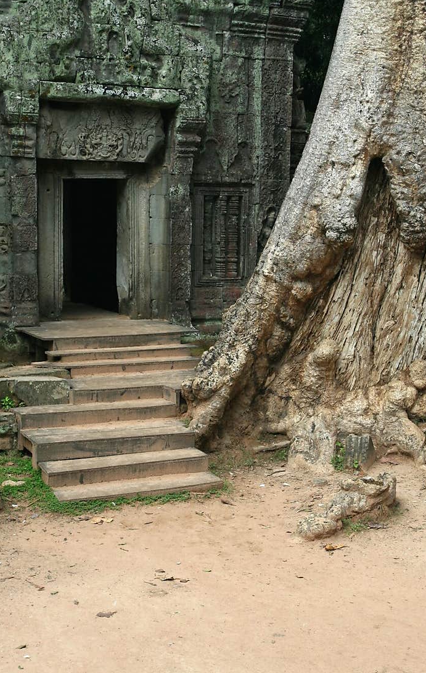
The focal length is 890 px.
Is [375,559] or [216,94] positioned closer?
[375,559]

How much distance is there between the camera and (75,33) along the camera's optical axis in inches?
343

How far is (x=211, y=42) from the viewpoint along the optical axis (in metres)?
9.61

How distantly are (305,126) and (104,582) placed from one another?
687cm

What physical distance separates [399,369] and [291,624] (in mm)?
3132

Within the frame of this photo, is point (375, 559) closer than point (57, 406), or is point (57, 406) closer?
point (375, 559)

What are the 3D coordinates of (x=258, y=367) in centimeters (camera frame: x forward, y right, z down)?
(750, 38, 26)

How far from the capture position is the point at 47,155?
9.02 meters

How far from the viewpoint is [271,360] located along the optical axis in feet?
24.8

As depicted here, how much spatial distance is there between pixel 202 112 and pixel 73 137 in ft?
4.58

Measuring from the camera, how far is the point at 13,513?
6.12 m

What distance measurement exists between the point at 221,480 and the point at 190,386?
101 cm

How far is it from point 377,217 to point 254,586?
3.35 metres

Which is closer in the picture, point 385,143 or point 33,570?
point 33,570

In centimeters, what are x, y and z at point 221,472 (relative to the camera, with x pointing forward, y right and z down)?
(712, 7, 108)

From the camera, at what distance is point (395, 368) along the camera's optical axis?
24.0 ft

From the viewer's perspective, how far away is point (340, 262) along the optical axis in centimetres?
728

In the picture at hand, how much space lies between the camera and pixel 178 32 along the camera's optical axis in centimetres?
922

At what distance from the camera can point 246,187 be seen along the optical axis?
10.1 meters

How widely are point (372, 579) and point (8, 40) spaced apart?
616 centimetres

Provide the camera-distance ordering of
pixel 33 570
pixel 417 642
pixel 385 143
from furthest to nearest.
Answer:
pixel 385 143
pixel 33 570
pixel 417 642

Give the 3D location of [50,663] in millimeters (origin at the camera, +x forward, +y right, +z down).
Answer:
(4121, -743, 1492)

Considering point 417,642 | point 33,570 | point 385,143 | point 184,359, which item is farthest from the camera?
point 184,359
